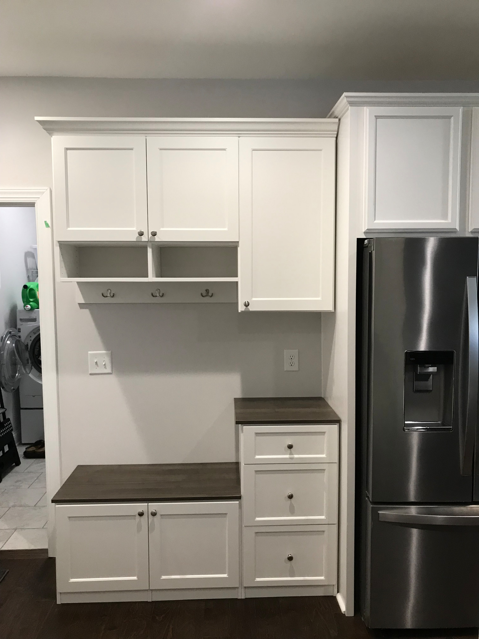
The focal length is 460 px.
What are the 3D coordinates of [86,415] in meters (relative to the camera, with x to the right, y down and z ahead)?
(-0.88, 0.56, 2.66)

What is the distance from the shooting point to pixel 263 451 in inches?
89.3

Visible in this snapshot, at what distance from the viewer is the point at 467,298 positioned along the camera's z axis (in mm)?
1933

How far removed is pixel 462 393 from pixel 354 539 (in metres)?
0.86

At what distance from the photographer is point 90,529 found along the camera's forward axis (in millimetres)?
2254

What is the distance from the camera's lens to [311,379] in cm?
268

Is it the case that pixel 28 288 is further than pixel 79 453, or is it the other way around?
pixel 28 288

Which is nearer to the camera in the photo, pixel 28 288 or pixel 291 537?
pixel 291 537

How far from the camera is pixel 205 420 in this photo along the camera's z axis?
8.81 feet

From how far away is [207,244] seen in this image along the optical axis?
91.8 inches

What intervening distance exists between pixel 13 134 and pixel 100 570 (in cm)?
234

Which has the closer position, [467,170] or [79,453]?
[467,170]

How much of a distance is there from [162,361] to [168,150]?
3.76 ft

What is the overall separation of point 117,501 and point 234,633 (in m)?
0.80

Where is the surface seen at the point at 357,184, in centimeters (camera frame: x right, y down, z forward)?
(53, -60, 207)

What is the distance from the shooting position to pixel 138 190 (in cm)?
224

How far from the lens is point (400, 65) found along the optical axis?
2.45 meters

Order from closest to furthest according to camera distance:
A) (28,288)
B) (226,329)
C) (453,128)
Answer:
1. (453,128)
2. (226,329)
3. (28,288)

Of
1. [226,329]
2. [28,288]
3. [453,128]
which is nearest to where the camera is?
[453,128]

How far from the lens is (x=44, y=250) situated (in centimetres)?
258

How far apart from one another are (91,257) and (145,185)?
58 centimetres

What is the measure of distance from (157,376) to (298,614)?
139 cm

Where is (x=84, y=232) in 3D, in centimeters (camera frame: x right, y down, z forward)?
(-76, -42, 225)
